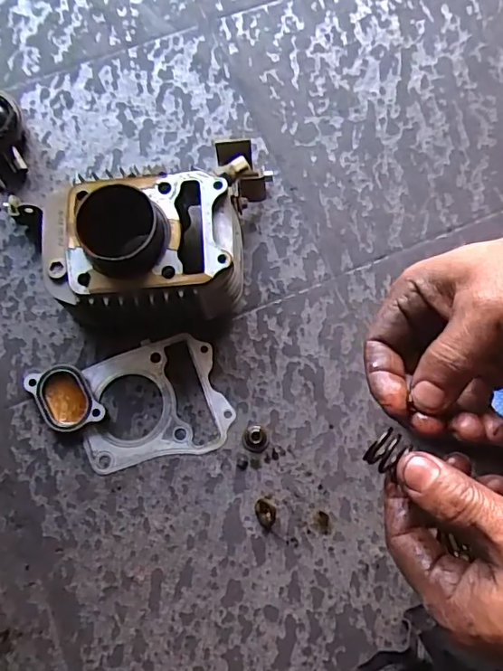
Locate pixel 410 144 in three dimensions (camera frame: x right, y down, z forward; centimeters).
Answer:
(14.7, -17.8, 49.0)

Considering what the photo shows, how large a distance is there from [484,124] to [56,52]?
41.8cm

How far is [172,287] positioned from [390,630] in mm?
294

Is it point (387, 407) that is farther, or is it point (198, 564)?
point (198, 564)

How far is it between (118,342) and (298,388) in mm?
154

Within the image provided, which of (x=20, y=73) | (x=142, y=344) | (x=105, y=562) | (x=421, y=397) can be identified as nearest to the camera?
(x=421, y=397)

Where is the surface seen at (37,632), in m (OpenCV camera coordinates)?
(-0.155, 0.215, 0.381)

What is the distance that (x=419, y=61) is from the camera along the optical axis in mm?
514

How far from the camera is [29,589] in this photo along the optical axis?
38.9 cm

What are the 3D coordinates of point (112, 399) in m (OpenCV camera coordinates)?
(-0.112, 0.051, 0.426)

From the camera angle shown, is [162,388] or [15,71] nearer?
[162,388]

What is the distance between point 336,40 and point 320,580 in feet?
1.605

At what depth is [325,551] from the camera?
0.397 meters

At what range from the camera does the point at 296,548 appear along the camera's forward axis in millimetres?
398

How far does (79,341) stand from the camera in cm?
44.0

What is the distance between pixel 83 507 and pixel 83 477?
2.3cm

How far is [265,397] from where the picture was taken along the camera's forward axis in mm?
428

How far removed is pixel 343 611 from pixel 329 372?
0.585ft

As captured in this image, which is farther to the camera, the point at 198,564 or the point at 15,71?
the point at 15,71

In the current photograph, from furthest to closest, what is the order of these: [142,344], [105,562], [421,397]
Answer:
[142,344], [105,562], [421,397]

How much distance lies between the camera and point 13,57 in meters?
0.516

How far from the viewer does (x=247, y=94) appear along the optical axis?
1.650ft

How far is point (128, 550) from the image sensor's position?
396mm
